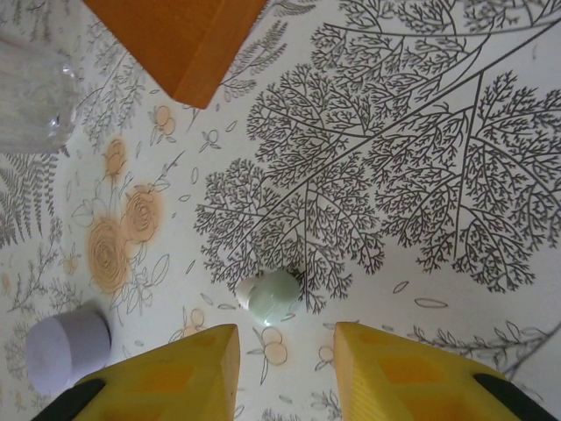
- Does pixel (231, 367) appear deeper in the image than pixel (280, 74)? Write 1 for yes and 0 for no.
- 0
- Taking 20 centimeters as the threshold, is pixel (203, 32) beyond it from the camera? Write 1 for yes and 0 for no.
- 0
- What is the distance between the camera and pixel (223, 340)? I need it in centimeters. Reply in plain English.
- Maybe 8.0 centimeters.
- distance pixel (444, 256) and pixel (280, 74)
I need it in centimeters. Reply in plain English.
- It's about 8.7 centimeters.
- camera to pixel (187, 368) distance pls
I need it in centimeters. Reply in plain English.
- 7.0 centimeters.
